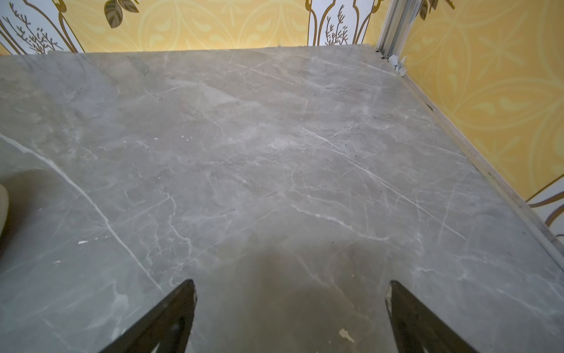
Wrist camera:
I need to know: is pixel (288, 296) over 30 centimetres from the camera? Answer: Nope
